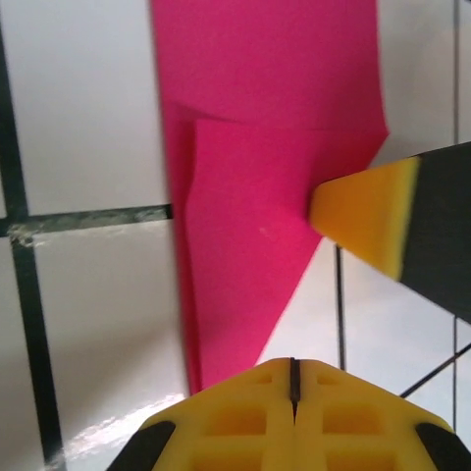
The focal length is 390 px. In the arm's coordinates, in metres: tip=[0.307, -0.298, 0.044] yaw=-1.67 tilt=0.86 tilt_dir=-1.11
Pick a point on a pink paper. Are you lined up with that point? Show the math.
Pink paper: pixel (279, 64)
Where the gripper would land, going straight down: (223, 349)
Offset right in the image: about 0.019 m
Offset up in the image: about 0.088 m
Image right, in the arm's axes = (cos(yaw), sin(yaw)) = (cos(-1.67), sin(-1.67)) = (-0.099, -0.995)
Image up, in the arm's axes = (-sin(yaw), cos(yaw)) = (0.995, -0.099)
Move = offset right * image right + offset up * image up = 0.019 * (-0.099, -0.995) + 0.088 * (0.995, -0.099) = (0.086, -0.028) m
Target = tip + move = (0.307, -0.298) + (0.086, -0.028) = (0.393, -0.326) m
Distance to move = sqrt(0.086^2 + (-0.028)^2) = 0.090 m
Lined up (within 0.02 m)? 0.090 >= 0.02, so no
